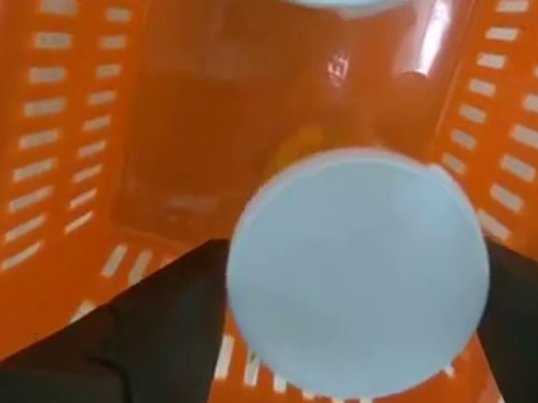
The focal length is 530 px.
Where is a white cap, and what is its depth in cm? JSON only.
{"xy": [358, 253], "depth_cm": 8.5}
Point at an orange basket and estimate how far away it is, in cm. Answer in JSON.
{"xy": [161, 83], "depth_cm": 14.7}
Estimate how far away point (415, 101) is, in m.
0.15
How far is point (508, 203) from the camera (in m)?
0.11
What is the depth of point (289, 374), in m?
0.09
